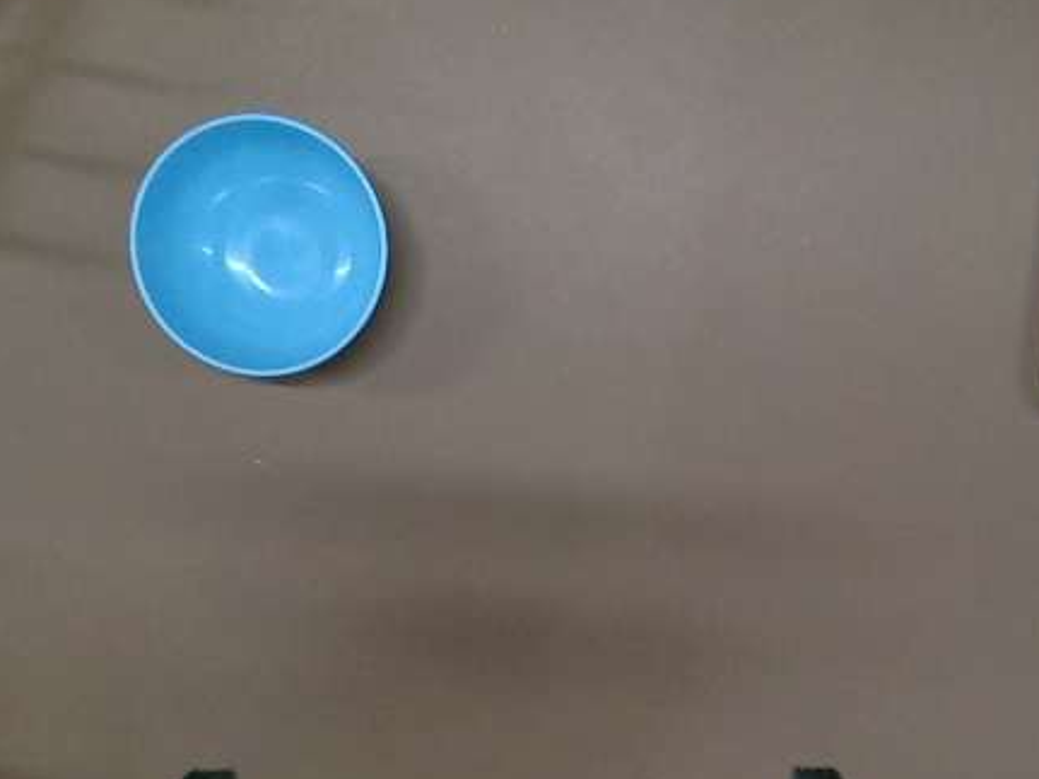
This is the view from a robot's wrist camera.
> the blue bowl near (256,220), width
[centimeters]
The physical width of the blue bowl near (256,220) comes out to 13.2 cm.
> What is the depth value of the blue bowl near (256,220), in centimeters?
The depth of the blue bowl near (256,220) is 51.7 cm.
